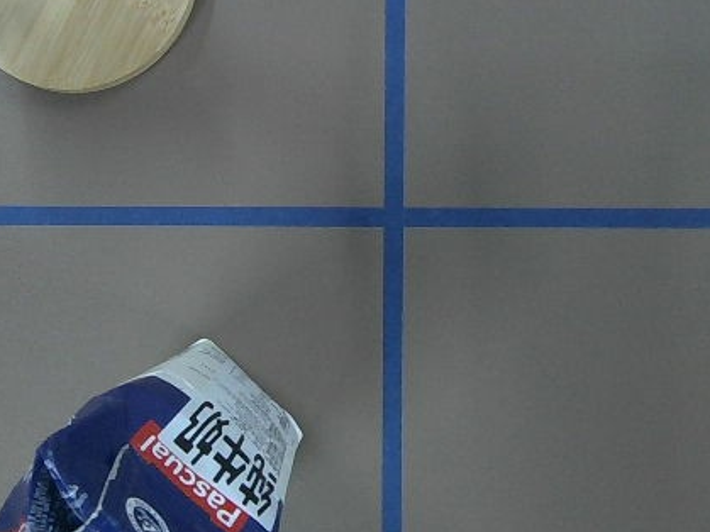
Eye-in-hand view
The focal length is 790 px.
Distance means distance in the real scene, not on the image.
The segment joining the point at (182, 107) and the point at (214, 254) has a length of 77 mm.
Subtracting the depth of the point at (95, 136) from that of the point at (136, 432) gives -148 mm.
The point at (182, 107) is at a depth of 401 mm.
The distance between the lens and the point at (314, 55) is 401 mm.
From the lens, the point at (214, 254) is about 401 mm away.
